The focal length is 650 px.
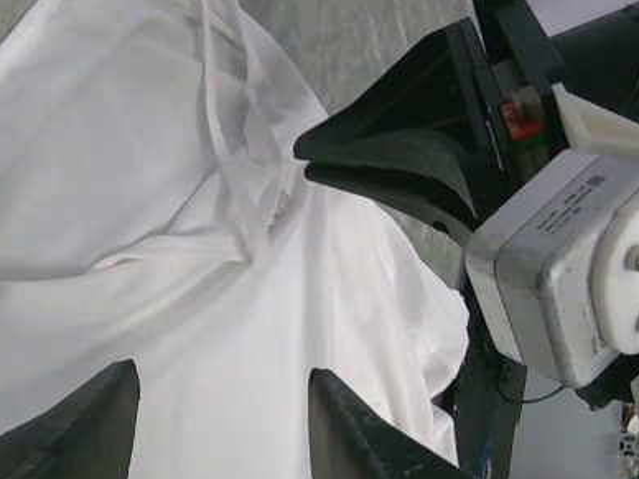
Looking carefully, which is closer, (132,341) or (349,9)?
(132,341)

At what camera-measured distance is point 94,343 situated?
23.4 cm

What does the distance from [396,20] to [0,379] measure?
1.226 feet

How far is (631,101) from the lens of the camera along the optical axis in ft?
0.667

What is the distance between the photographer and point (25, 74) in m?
0.226

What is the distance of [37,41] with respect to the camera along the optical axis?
0.760ft

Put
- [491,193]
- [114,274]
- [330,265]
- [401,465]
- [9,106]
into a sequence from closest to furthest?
[401,465]
[491,193]
[9,106]
[114,274]
[330,265]

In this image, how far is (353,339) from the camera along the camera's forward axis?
378mm

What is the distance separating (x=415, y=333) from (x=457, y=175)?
0.230 m

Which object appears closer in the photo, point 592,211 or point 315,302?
point 592,211

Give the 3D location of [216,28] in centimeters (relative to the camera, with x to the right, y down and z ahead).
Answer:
(-5.0, -10.0, 31.6)

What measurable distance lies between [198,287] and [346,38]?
208mm

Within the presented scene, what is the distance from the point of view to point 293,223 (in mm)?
345

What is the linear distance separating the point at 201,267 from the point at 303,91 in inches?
5.20

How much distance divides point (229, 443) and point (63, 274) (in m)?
0.113

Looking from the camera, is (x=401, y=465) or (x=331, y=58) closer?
(x=401, y=465)

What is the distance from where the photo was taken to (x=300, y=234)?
349mm

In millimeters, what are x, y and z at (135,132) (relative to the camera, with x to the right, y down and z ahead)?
(-76, -44, 266)

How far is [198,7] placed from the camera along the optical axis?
307 mm

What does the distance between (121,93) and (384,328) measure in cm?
21.6

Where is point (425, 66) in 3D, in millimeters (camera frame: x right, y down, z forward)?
(39, -64, 256)

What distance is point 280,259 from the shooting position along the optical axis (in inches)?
13.10

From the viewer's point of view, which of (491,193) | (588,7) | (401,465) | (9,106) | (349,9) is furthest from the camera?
(588,7)
